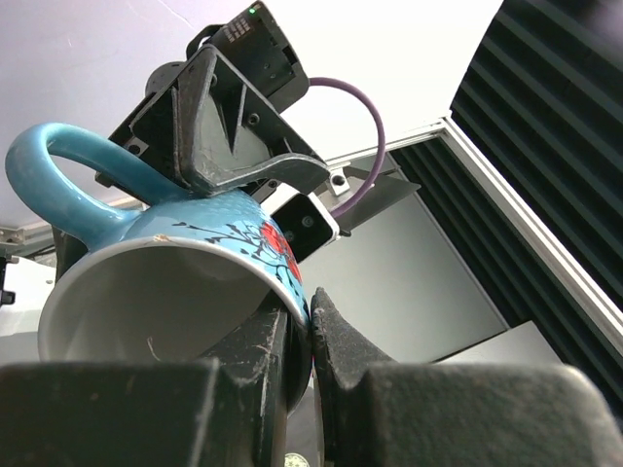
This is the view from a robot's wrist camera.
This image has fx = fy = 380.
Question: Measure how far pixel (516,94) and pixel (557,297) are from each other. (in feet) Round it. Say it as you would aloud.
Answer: four feet

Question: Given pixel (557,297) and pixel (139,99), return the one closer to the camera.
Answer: pixel (139,99)

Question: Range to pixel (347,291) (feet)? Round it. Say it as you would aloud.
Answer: eight feet

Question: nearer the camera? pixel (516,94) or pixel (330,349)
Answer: pixel (330,349)

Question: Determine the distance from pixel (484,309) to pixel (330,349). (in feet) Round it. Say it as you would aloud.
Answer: nine feet

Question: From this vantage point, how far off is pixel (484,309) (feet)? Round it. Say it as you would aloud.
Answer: eight feet

